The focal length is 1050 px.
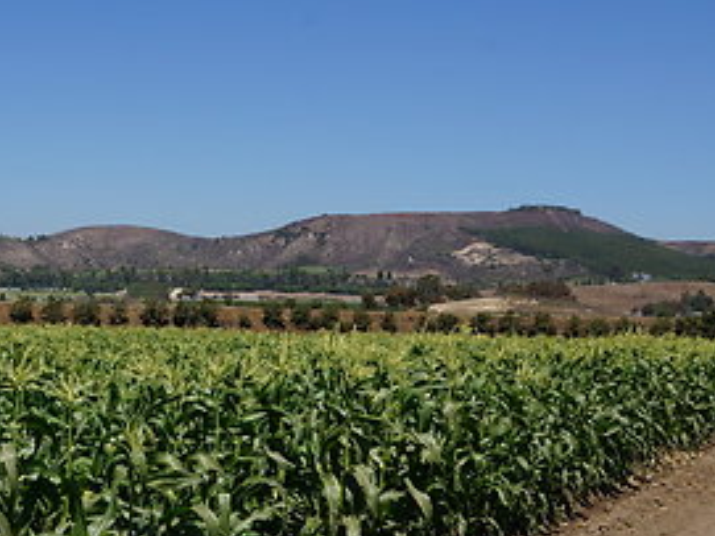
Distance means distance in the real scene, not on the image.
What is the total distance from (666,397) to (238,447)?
48.6 feet

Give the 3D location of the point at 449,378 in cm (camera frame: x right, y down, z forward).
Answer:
(107, 133, 1272)

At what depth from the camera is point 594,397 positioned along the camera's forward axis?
16231 mm

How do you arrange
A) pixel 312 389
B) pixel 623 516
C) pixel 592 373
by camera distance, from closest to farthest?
pixel 312 389 < pixel 623 516 < pixel 592 373

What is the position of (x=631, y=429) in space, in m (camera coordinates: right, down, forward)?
(4.36, 2.63, 17.65)

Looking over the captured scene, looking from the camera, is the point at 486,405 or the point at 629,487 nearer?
the point at 486,405

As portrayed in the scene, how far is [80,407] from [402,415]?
390cm

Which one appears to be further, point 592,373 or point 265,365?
point 592,373

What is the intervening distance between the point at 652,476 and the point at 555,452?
5706 mm

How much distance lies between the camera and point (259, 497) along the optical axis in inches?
324

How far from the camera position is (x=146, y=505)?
6498 millimetres

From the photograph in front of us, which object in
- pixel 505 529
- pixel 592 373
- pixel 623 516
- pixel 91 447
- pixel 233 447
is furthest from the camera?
pixel 592 373

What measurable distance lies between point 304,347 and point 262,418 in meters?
7.61

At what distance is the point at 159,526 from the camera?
6438 millimetres

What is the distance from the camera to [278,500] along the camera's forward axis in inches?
320

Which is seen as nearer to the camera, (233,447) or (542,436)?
(233,447)

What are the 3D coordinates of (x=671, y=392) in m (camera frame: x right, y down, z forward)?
(6.00, 2.45, 21.39)

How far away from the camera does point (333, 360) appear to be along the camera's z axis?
38.1 ft

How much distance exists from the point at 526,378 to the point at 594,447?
219 centimetres

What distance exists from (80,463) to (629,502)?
11334mm

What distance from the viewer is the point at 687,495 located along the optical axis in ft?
55.5

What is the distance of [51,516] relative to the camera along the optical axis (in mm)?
6001

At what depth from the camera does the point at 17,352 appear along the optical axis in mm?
17609
